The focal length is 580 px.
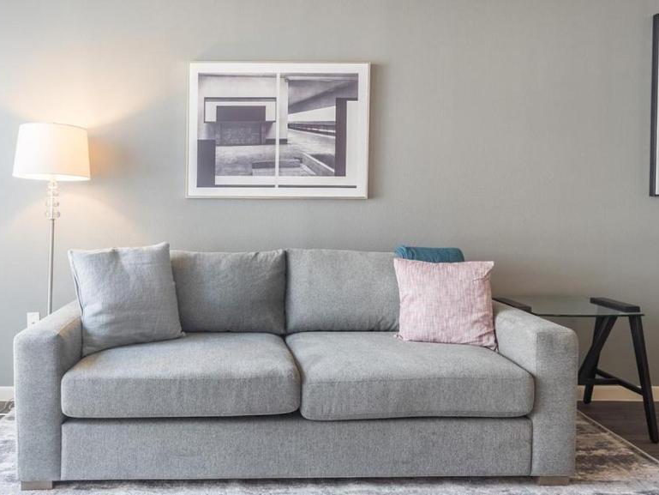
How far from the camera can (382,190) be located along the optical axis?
3247 mm

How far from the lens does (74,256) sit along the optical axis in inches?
98.3

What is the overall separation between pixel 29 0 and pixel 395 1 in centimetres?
200

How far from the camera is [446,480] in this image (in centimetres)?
228

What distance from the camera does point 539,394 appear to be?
7.28ft

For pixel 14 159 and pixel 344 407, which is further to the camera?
pixel 14 159

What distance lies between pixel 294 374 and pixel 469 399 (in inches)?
26.1

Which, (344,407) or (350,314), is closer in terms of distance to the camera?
(344,407)

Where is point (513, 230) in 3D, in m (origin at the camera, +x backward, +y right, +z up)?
(-3.29, 1.04, 0.10)

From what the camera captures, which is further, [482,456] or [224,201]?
[224,201]

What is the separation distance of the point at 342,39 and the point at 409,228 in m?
1.12

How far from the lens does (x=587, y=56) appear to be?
10.8 ft

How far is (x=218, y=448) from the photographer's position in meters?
2.12

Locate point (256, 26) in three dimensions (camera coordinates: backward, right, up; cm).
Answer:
(-316, -40, 122)

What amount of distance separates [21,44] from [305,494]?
108 inches

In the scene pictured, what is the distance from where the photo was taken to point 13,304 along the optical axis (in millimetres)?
3116

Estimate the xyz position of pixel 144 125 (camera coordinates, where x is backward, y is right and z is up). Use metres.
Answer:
(-3.15, -1.02, 0.67)

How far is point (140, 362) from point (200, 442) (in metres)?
0.38

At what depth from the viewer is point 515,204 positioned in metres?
3.29

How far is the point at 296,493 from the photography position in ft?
7.02

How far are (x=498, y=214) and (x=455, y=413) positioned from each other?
4.74 feet
